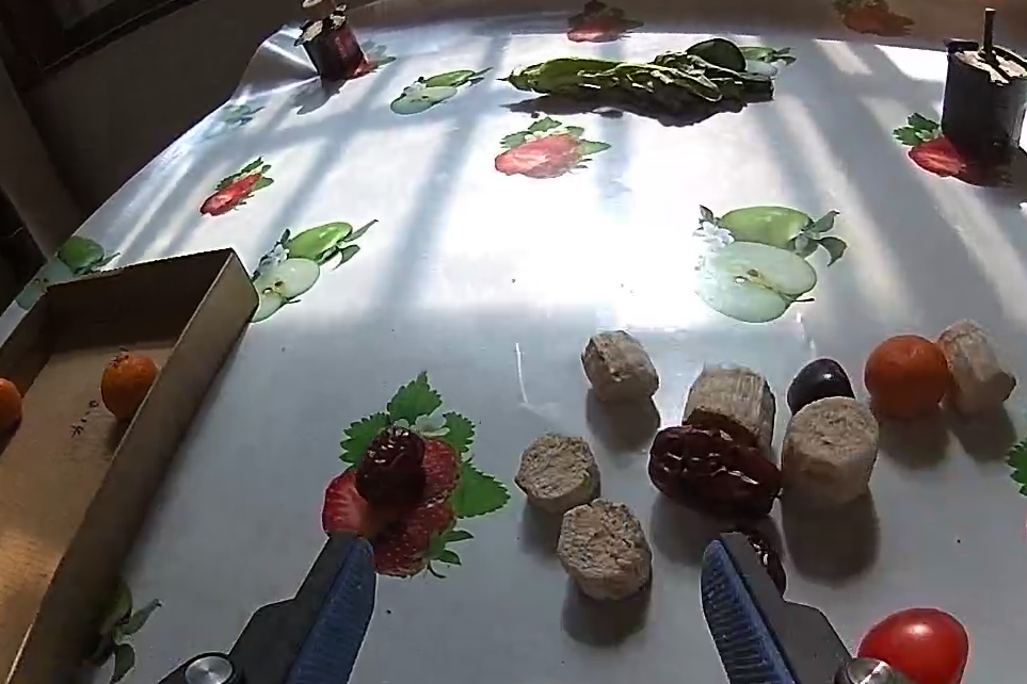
Q1. Would nudging the dark date located at column 713, row 470 rightward in the camera's view give it more room from the tomato located at column 920, row 642?
A1. no

Q2. If the dark date located at column 713, row 470 were exchanged with the tomato located at column 920, row 642, would the dark date located at column 713, row 470 have to travel rightward in the camera's view?
A2. yes

Q3. To slide the cardboard tray located at column 26, row 575 away from the centre of the photo, which side of it should you push on, left or right?
A3. right

Q4. Relative to the cardboard tray located at column 26, row 575, is the camera's pointing error a leftward one?
A4. no

